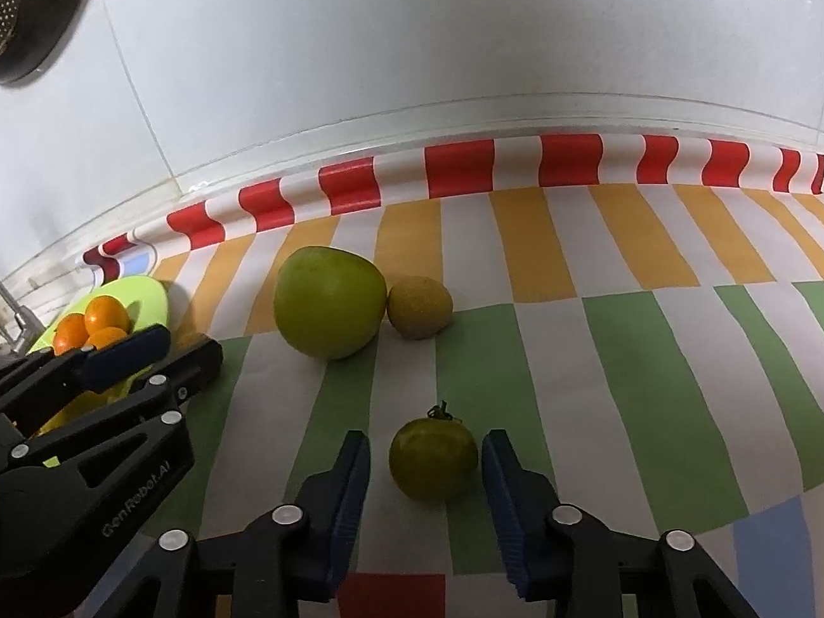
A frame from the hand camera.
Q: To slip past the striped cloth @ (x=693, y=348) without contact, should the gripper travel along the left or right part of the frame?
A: Left.
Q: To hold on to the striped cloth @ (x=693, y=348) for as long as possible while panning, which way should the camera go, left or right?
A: Right.
